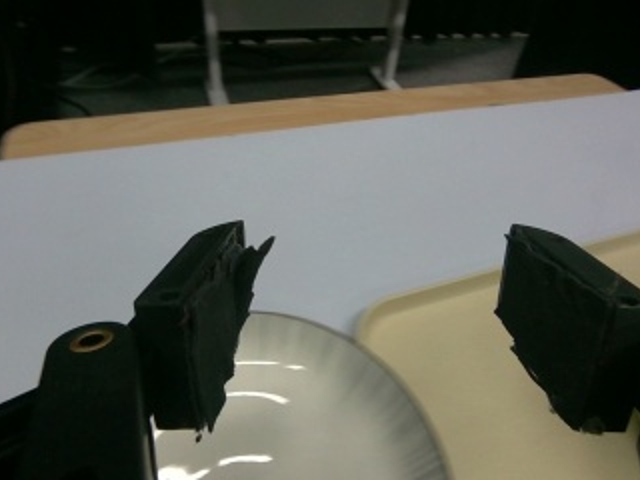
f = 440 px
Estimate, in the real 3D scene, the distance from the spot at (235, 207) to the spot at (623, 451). 29.3 cm
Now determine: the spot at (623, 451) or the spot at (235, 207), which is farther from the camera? The spot at (235, 207)
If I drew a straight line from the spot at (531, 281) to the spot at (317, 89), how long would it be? 181.8 cm
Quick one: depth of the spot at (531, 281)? 8.6 cm
